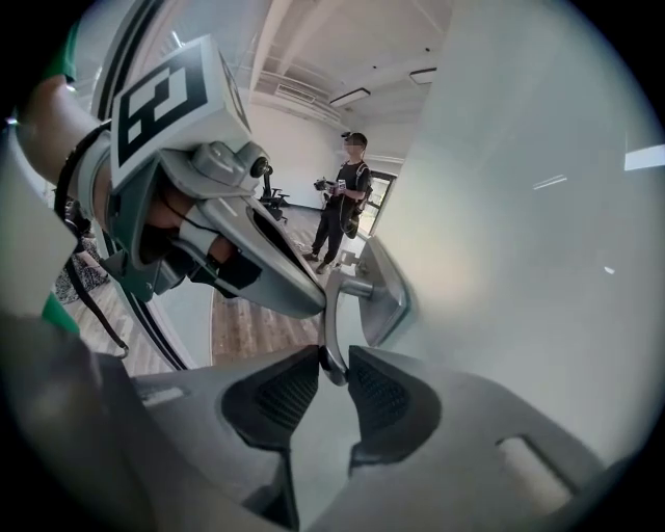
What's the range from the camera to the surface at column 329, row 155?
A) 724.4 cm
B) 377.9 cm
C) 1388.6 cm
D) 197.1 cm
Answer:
B
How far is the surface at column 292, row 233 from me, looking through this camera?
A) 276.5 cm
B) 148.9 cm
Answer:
A
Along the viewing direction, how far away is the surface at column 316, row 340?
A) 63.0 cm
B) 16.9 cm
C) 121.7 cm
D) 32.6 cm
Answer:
C
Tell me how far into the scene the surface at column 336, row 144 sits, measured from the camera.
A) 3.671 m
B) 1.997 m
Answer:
A
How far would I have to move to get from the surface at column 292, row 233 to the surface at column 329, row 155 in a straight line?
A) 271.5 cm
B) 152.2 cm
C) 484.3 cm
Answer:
A
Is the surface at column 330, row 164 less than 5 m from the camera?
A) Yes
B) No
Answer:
A
